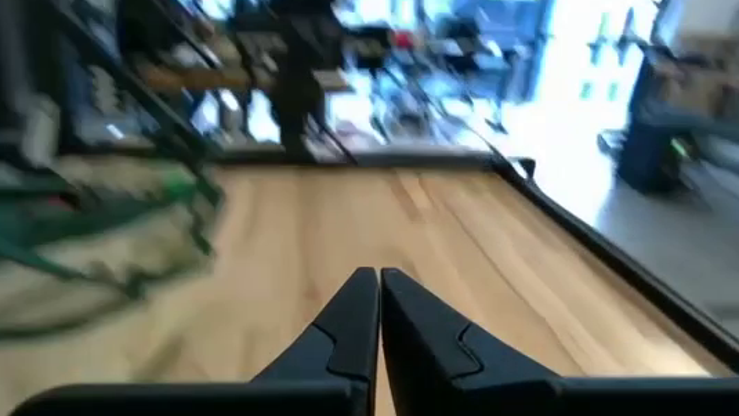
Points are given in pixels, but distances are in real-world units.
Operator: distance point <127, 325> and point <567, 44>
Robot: Just about 16.9 feet.
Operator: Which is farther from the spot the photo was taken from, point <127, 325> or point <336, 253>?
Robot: Point <336, 253> is further.
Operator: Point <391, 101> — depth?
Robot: About 12.8 feet from the camera.
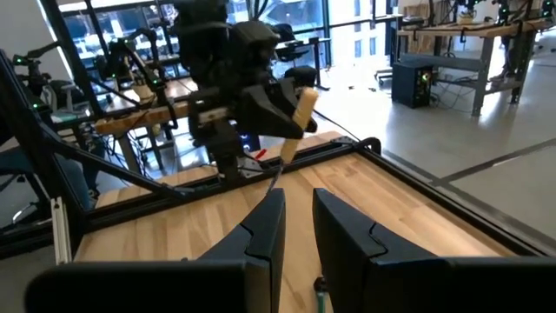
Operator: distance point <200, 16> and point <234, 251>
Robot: Just about 1.1 feet.
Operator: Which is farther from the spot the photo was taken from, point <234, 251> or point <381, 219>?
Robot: Point <381, 219> is further.
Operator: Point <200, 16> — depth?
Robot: About 1.1 feet from the camera.
